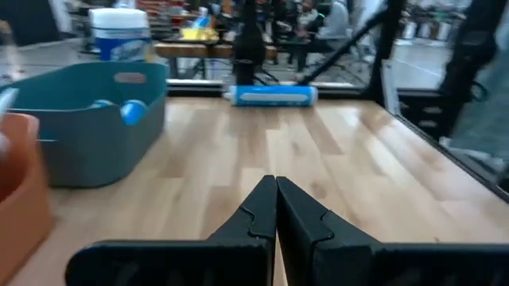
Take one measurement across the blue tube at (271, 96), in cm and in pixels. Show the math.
Actual span ≈ 4.9 cm
Opposite edges: (271, 86), (271, 106)
Span in pixels = 106 − 86 = 20 px
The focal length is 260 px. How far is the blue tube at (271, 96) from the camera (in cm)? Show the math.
Distance = focal length × actual span ÷ span in pixels = 260 × 4.9 ÷ 20 = 63.7 cm
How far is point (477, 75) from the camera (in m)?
0.693
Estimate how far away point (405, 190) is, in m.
0.362
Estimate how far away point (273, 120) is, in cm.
57.8
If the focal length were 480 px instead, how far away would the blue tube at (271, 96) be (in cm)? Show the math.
Distance = focal length × actual span ÷ span in pixels = 480 × 4.9 ÷ 20 = 117.6 cm
